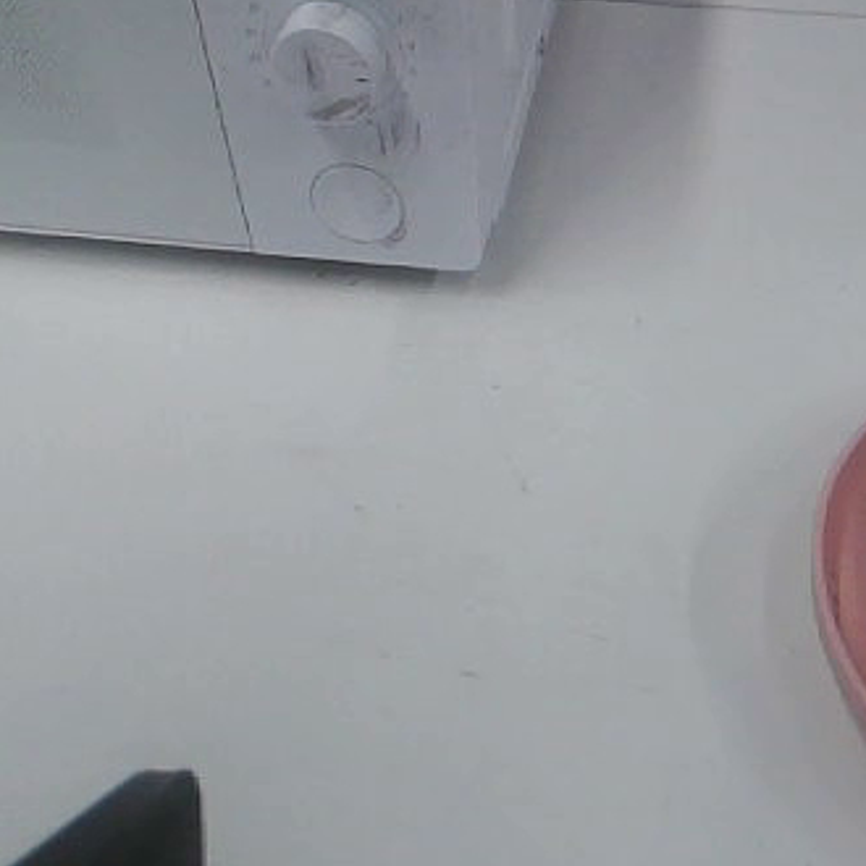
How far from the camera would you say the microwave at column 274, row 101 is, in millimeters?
Approx. 472 millimeters

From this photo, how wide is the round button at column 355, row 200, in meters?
Approx. 0.03 meters

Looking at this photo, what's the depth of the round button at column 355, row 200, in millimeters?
Approx. 501 millimeters

